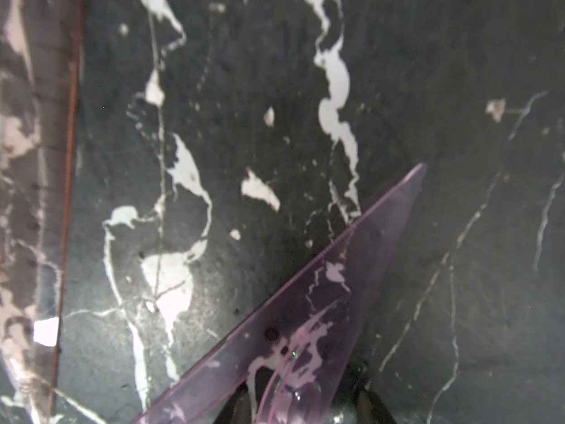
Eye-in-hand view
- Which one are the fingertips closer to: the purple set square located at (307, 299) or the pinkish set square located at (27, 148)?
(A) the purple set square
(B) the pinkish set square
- A
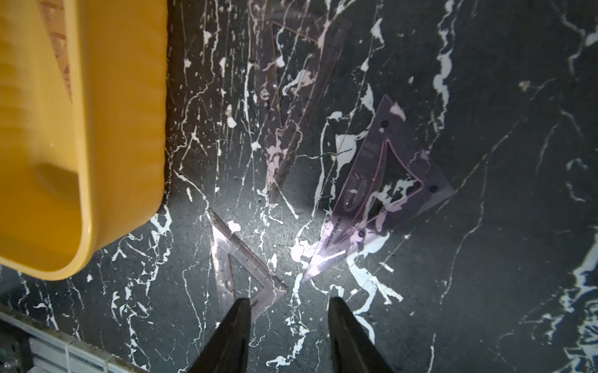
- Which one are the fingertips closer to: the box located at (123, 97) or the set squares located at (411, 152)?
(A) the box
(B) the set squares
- B
